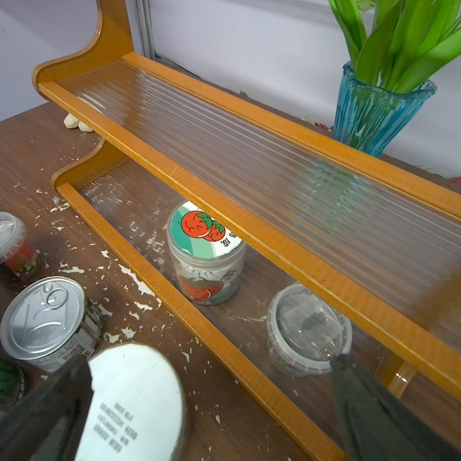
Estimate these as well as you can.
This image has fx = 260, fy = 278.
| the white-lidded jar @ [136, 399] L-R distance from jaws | 4.8 cm left |
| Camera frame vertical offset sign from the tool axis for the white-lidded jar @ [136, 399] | Down |
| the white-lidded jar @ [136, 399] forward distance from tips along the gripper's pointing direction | 4.2 cm |
